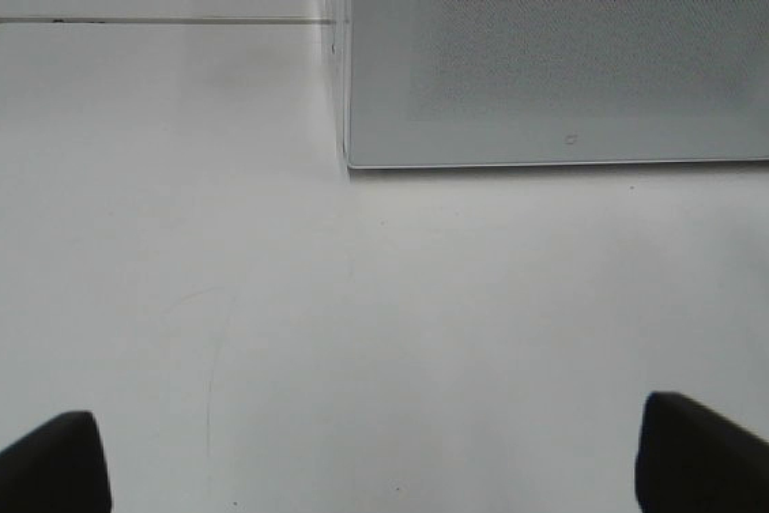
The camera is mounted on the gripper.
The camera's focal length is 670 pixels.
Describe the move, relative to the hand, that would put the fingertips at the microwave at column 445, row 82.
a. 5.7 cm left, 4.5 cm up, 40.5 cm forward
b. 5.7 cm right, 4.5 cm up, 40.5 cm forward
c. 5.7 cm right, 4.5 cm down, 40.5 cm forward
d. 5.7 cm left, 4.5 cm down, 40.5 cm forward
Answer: b
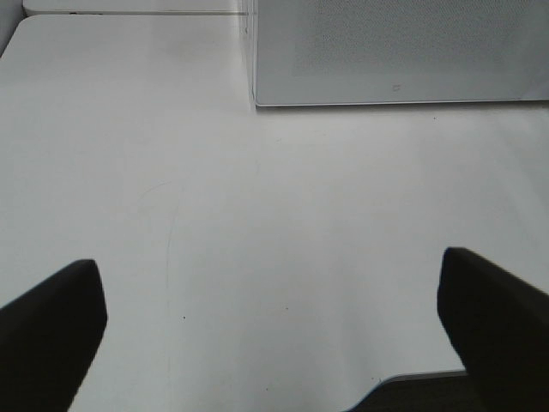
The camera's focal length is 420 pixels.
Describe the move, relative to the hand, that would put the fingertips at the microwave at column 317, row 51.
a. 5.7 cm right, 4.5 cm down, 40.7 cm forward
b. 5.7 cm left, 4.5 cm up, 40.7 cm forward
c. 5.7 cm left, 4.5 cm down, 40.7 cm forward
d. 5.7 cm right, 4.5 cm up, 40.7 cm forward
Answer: d
